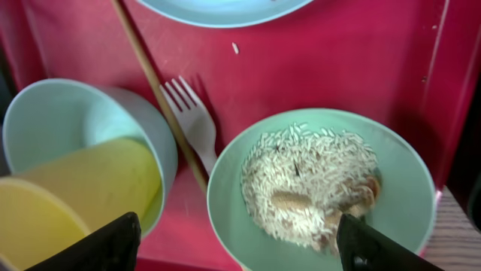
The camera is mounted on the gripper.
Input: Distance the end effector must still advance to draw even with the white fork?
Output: 9.2cm
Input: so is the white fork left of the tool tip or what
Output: Yes
